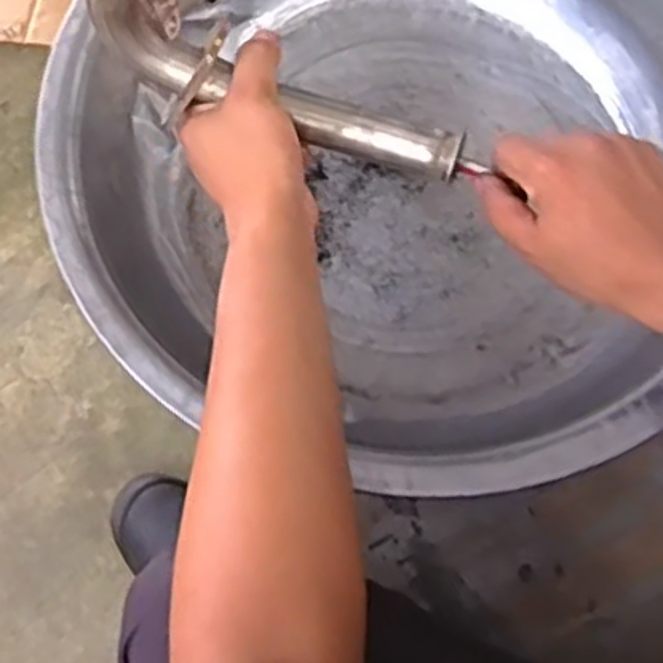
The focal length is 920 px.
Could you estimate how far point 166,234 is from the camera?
0.69 metres

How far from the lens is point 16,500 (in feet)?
3.45

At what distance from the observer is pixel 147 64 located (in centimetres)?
52.3

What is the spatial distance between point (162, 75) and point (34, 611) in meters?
0.70

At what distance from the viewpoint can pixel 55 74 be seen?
2.017 feet

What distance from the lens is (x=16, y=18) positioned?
1.21 meters

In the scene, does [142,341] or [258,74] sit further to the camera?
[142,341]

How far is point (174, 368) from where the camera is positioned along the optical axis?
0.57 meters

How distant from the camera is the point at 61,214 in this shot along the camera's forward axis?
59.0cm

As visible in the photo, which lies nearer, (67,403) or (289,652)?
(289,652)

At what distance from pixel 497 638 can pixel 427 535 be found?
8.1cm

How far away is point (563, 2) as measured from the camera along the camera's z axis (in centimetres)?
72.3

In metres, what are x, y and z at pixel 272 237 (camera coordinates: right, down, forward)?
(-0.032, -0.051, 0.484)

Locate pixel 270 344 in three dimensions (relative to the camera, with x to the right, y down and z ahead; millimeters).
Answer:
(-31, 6, 466)

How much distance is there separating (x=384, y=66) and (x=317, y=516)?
461mm

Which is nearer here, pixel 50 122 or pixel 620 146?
pixel 620 146

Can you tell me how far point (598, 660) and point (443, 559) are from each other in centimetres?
12.1

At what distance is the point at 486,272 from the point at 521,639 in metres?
0.27

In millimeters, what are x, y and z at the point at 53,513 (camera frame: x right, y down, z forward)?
(-313, 202, 1048)

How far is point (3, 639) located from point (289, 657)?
0.71 m

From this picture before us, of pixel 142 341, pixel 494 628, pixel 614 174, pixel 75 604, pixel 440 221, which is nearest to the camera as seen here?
pixel 614 174

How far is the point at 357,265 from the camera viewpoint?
2.405 ft

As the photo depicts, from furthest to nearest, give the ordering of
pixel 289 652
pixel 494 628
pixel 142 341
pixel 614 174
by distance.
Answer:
1. pixel 494 628
2. pixel 142 341
3. pixel 614 174
4. pixel 289 652
